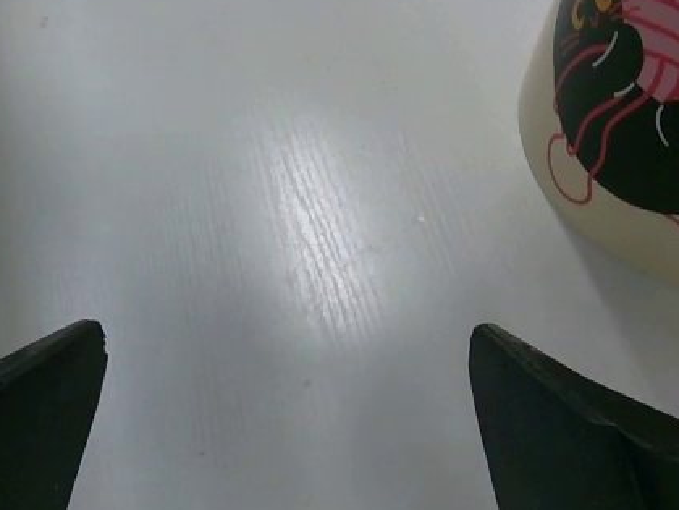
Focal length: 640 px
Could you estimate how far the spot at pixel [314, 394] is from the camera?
roughly 318 millimeters
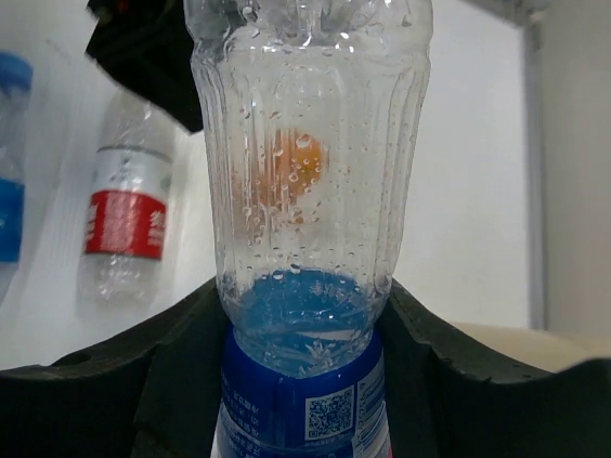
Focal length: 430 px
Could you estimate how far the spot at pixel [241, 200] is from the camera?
roughly 104 millimeters
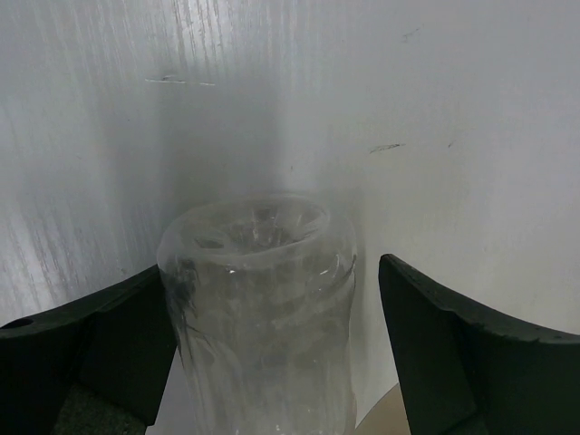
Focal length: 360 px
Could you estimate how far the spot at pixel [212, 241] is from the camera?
roughly 136 millimeters
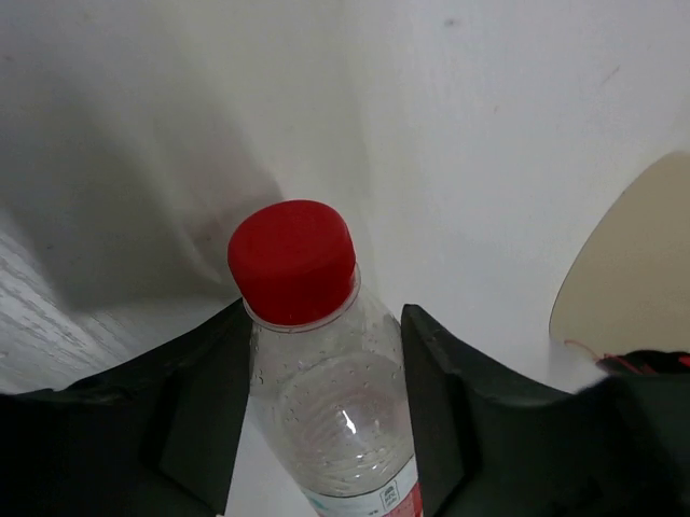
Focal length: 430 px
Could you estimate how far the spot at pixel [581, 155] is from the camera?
roughly 253 millimeters
